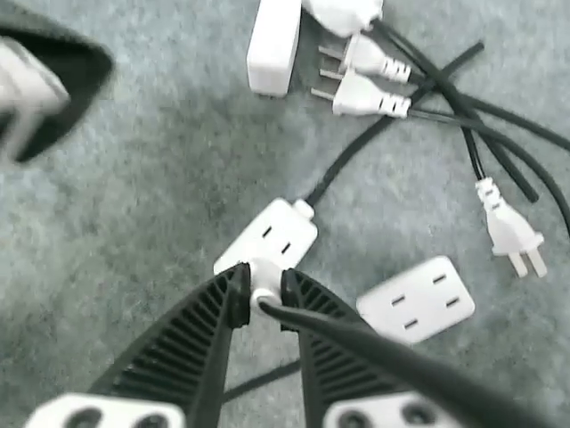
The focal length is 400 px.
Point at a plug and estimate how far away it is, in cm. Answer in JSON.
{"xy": [515, 238], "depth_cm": 19.5}
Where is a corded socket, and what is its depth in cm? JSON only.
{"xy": [426, 299], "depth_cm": 18.8}
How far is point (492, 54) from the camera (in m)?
0.233
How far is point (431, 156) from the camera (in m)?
0.221
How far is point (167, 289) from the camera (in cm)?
20.6
